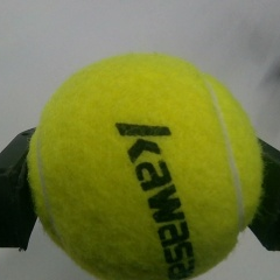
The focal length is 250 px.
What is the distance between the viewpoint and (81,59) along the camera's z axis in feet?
0.654

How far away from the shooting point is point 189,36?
0.254 metres

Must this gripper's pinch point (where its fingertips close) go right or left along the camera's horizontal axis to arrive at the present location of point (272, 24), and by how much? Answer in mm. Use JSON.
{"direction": "right", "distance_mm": 154}

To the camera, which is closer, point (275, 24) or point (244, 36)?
point (244, 36)

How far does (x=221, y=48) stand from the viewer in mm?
266

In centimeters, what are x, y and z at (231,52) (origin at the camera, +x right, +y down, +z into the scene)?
(9.2, -8.8, 27.0)

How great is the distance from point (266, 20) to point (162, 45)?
14.8 centimetres

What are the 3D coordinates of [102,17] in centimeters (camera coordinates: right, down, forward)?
(-3.3, -10.6, 21.8)

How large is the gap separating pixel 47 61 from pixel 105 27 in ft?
0.206

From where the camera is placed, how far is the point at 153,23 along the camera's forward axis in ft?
0.785

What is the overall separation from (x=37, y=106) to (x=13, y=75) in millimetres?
30

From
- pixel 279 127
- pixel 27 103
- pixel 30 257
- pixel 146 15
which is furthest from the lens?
pixel 279 127

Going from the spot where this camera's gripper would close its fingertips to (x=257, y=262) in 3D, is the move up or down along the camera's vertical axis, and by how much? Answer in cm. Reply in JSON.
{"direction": "down", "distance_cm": 9.6}

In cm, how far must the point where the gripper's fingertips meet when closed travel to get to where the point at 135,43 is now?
14.3

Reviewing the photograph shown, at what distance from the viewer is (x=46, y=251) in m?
0.153

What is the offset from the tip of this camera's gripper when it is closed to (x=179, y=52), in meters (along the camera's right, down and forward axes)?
(0.041, -0.083, 0.131)

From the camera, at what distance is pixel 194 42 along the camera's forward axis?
0.254 meters

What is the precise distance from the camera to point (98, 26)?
214mm

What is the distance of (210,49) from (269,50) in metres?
0.080

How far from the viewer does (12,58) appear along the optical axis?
17.6cm

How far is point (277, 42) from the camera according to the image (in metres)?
0.304

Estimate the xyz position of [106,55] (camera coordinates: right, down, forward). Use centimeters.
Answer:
(-2.8, -7.1, 21.0)

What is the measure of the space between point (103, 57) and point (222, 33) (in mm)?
138

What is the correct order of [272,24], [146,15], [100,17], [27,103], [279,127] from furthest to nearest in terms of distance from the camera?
[272,24] → [279,127] → [146,15] → [100,17] → [27,103]

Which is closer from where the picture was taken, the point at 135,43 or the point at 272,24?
the point at 135,43

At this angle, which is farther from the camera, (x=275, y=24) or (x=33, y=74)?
(x=275, y=24)

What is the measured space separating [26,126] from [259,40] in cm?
26.2
